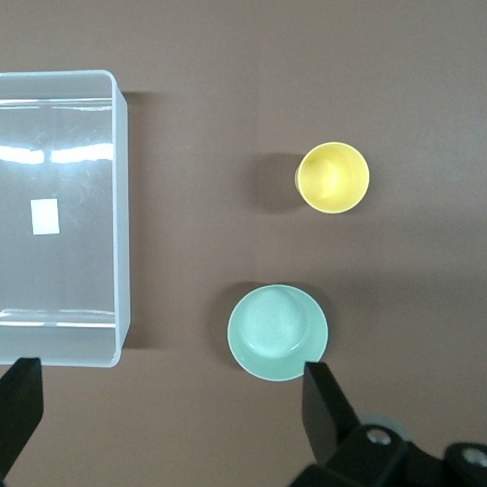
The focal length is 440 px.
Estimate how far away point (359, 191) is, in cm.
50.2
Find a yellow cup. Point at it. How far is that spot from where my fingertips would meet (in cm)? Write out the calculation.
Where the fingertips would meet: at (173, 386), depth ≈ 16.4 cm
Yellow cup: at (333, 174), depth ≈ 55.4 cm
Ahead = object depth - fingertip depth = 55.4 - 16.4 = 39.0 cm
Right of the fingertips ≈ 17.5 cm
Down from the fingertips ≈ -11.8 cm
Total distance = sqrt(ahead^2 + right^2 + down^2) = sqrt(39.0^2 + 17.5^2 + (-11.8)^2) = 44.3 cm
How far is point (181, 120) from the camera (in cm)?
56.1
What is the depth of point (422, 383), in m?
0.574
